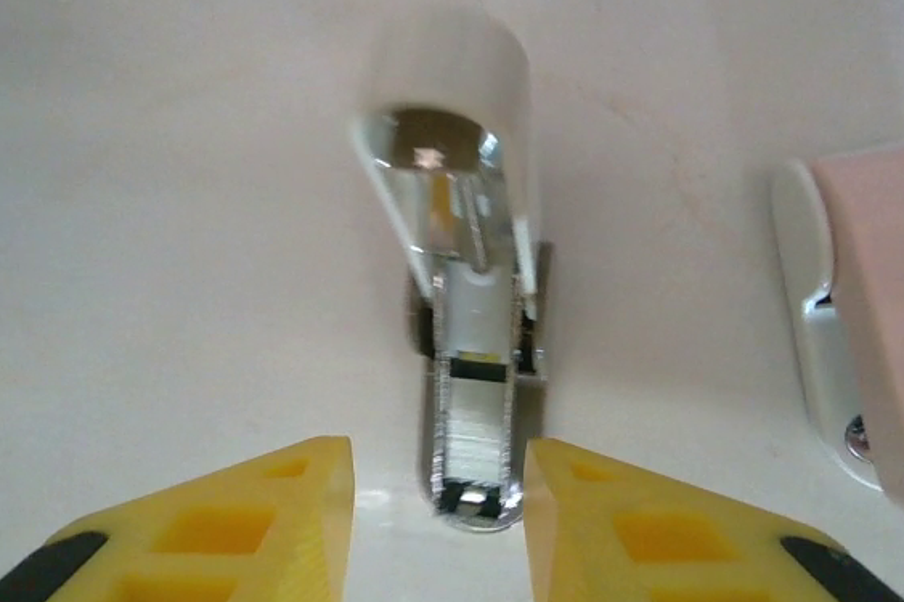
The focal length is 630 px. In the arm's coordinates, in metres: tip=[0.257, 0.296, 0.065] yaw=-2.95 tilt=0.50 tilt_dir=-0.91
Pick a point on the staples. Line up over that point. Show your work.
Staples: at (471, 427)
Going straight down, the gripper lands at: (479, 407)
Error right in the image ≈ -0.002 m
Error up in the image ≈ -0.005 m
Image right, in the arm's axes = (cos(yaw), sin(yaw)) = (cos(-2.95), sin(-2.95)) = (-0.982, -0.190)
Image up, in the arm's axes = (-sin(yaw), cos(yaw)) = (0.190, -0.982)
Move = error right * image right + error up * image up = -0.002 * (-0.982, -0.190) + (-0.005) * (0.190, -0.982) = (0.001, 0.005) m
Goal = tip + move = (0.257, 0.296) + (0.001, 0.005) = (0.258, 0.301) m
Distance to move = sqrt(0.001^2 + 0.005^2) = 0.005 m
Lined up before moving (within 0.02 m)? 0.005 < 0.02, so yes
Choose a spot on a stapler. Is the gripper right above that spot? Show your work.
Stapler: at (466, 206)
Going straight down, the gripper lands at: (479, 407)
Error right in the image ≈ 0.002 m
Error up in the image ≈ 0.039 m
Image right, in the arm's axes = (cos(yaw), sin(yaw)) = (cos(-2.95), sin(-2.95)) = (-0.982, -0.190)
Image up, in the arm's axes = (-sin(yaw), cos(yaw)) = (0.190, -0.982)
Move = error right * image right + error up * image up = 0.002 * (-0.982, -0.190) + 0.039 * (0.190, -0.982) = (0.005, -0.039) m
Goal = tip + move = (0.257, 0.296) + (0.005, -0.039) = (0.262, 0.257) m
Distance to move = sqrt(0.005^2 + (-0.039)^2) = 0.039 m
Lined up (within 0.02 m)? 0.039 >= 0.02, so no
